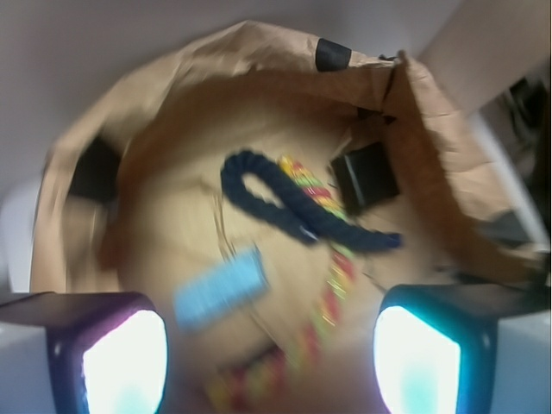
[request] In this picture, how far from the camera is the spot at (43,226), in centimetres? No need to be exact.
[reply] 12
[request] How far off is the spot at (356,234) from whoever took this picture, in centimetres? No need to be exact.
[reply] 20
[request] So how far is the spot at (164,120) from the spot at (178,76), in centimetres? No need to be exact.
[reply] 4
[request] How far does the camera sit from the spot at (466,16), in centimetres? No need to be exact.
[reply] 20
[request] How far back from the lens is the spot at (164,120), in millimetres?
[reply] 180
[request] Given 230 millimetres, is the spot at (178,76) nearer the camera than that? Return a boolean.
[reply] True
